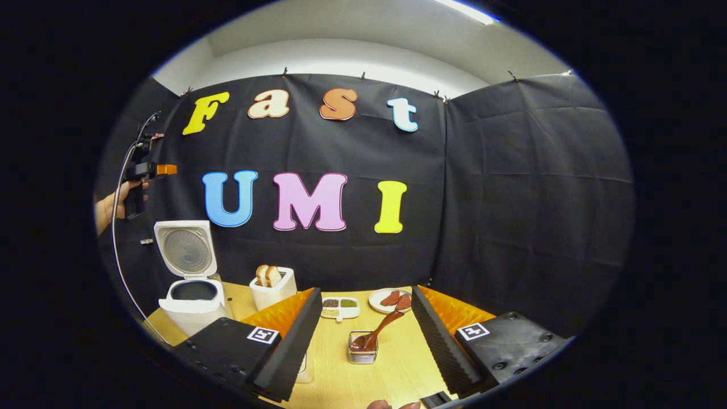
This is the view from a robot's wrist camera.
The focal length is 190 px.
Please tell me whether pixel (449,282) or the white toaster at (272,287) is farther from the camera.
pixel (449,282)
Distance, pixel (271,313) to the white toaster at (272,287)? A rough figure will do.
approximately 22 in
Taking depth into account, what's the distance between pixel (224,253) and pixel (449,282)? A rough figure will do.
approximately 50 in
